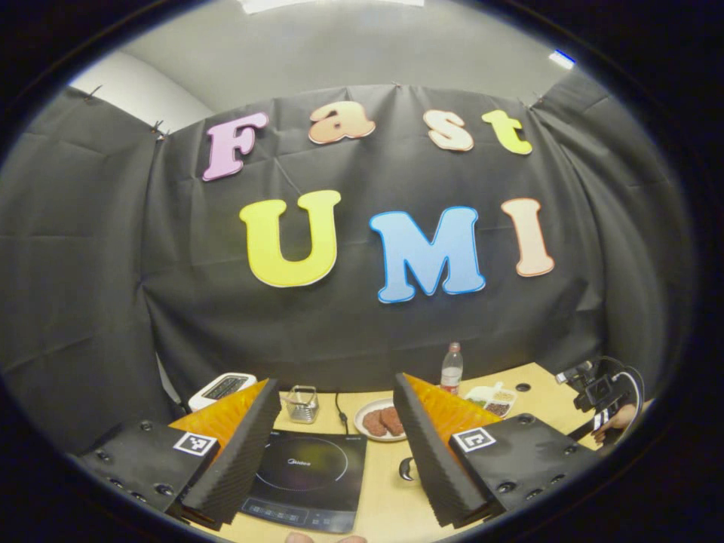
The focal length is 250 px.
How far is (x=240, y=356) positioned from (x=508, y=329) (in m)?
1.02

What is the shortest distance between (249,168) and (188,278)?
549 millimetres

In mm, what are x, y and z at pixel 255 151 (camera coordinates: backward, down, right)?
(-786, -551, -409)

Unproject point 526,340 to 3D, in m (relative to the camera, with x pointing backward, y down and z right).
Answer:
(-0.754, 0.299, 0.665)

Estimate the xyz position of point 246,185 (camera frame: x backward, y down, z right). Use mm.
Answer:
(-775, -370, -423)

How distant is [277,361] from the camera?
79.2 centimetres

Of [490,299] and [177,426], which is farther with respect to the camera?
[490,299]

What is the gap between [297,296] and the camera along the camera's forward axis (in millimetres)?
765

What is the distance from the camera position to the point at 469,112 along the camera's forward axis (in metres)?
0.76

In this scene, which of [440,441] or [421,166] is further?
[421,166]

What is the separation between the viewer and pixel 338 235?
30.41 inches

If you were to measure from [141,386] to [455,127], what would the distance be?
1.71 m

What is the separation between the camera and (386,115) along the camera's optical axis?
0.77 meters

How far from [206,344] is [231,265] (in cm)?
39.3

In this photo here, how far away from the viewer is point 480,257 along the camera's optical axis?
754 mm

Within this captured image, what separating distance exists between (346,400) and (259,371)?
0.36m

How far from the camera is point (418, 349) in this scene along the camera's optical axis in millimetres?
786

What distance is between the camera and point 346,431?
0.54 meters

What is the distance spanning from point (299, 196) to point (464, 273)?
2.064ft

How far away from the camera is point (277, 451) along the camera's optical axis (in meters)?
0.40

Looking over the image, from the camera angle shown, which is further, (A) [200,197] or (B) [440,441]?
(A) [200,197]
